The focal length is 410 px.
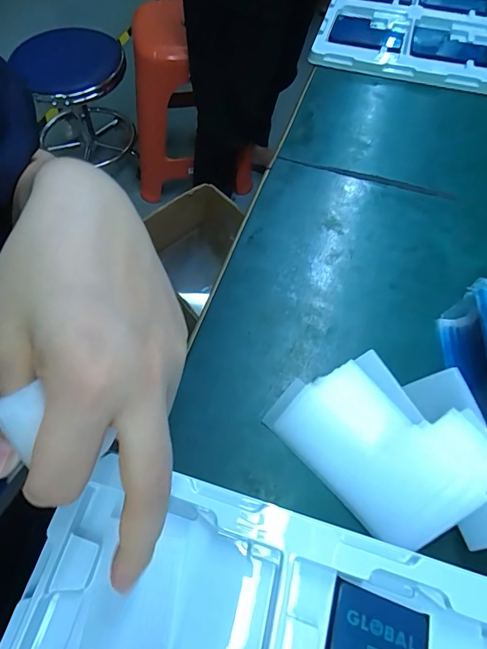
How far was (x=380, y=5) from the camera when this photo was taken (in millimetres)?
543

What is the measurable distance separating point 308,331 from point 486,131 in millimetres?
305

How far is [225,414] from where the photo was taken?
0.289 m

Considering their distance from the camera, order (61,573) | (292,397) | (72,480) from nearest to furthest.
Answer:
(72,480)
(61,573)
(292,397)

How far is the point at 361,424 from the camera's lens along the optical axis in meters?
0.261

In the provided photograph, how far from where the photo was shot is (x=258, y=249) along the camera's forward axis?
1.153 ft

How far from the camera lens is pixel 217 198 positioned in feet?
2.841

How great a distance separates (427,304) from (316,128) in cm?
22.4

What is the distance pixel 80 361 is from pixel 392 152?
1.271 feet

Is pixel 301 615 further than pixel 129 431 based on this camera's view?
Yes

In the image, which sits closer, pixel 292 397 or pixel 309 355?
pixel 292 397

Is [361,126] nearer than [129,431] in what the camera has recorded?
No

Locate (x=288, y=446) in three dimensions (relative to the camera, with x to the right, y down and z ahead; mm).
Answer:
(27, 77, 279)

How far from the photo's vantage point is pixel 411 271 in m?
0.349

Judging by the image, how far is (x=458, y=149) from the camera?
410 mm

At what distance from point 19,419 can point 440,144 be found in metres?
0.447

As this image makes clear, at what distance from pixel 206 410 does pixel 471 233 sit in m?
0.276

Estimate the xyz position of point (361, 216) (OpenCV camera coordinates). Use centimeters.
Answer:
(10.6, -10.0, 37.2)

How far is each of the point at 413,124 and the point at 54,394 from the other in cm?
45.6

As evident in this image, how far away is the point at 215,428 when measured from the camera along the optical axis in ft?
0.935

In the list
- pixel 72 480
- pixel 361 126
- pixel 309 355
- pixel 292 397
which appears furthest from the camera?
pixel 361 126

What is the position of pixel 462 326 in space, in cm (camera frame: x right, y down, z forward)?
(15.9, -0.1, 31.8)

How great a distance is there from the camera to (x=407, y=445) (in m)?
0.249
